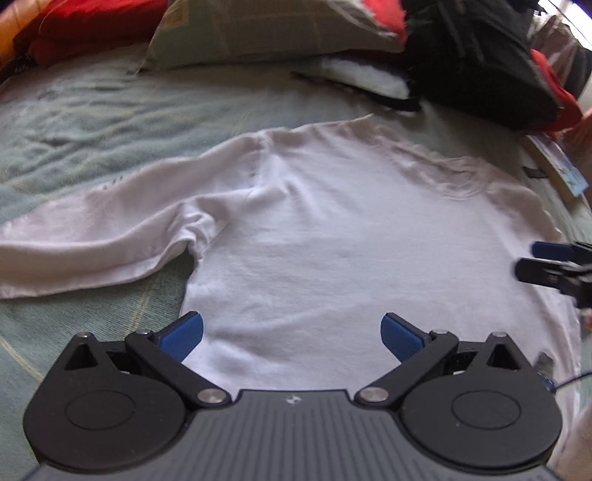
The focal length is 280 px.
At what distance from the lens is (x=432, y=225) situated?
237 mm

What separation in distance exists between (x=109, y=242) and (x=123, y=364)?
122 millimetres

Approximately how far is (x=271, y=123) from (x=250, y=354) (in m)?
0.246

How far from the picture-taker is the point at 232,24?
32.8 cm

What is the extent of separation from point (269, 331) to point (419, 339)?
0.328ft

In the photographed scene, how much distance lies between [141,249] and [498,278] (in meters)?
0.316

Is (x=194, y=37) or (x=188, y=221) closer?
(x=188, y=221)

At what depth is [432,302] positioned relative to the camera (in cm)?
19.6

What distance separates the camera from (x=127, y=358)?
8.0 centimetres

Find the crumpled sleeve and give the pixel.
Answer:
(110, 236)

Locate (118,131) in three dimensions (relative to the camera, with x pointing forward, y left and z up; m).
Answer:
(0.259, 0.208, 0.140)

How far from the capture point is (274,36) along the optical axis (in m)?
0.346

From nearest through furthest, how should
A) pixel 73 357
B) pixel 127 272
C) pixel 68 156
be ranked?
1. pixel 73 357
2. pixel 127 272
3. pixel 68 156

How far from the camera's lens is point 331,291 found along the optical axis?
19.1 centimetres

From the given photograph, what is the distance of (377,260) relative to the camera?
0.209 meters

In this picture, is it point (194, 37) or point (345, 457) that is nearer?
point (345, 457)

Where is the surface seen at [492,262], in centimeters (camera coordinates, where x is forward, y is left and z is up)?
(22.6, -20.1, -1.4)

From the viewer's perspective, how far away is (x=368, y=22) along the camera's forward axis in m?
0.340
